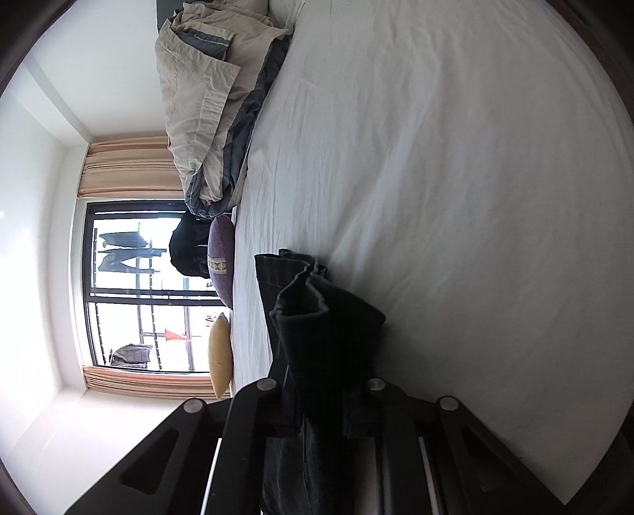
Q1. Locate the yellow cushion with one point.
A1. <220, 357>

Q2. What distance is the point at <296, 396> from the camera at?
A2. Around 3.3in.

Q3. Where in the image can you see any pants?
A3. <317, 317>

Q4. Can you see a purple cushion? True or false?
A4. True.

